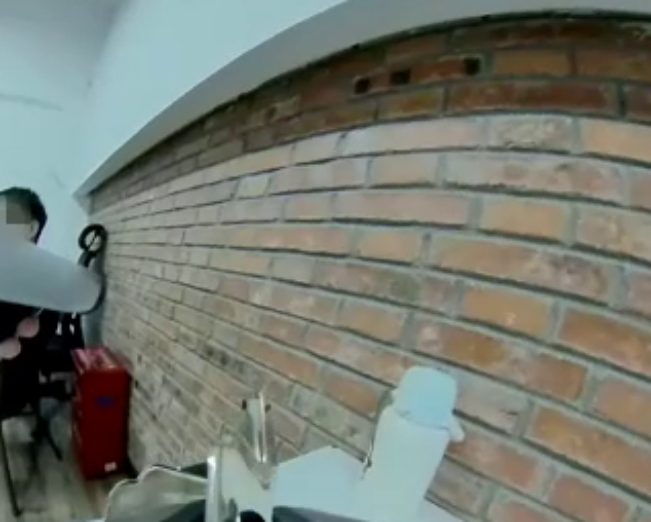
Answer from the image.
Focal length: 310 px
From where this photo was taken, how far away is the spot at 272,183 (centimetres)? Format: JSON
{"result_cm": 68.0}
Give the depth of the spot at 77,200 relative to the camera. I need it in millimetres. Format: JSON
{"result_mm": 1906}
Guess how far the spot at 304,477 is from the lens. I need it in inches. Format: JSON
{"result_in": 13.8}
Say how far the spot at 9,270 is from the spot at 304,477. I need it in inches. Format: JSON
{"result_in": 15.9}
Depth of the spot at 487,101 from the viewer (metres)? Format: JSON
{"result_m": 0.437}
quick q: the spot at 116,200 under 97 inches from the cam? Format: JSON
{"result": true}
